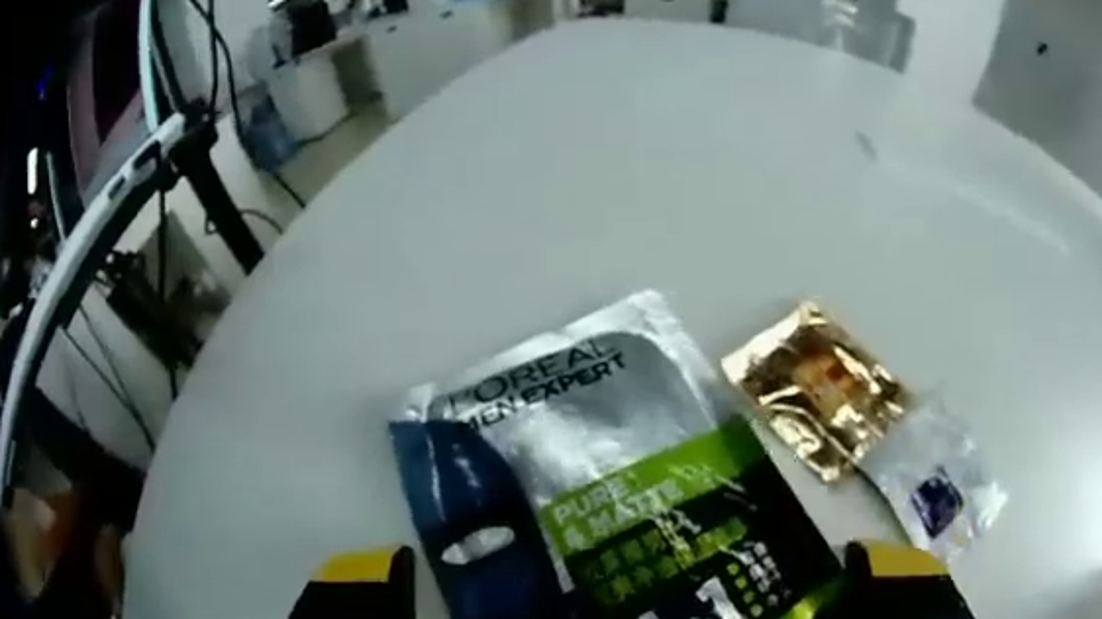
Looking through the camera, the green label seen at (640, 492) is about 12.6 centimetres away.
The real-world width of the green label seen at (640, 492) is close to 1.9 centimetres.
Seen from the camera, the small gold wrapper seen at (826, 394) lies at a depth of 14.4 centimetres.
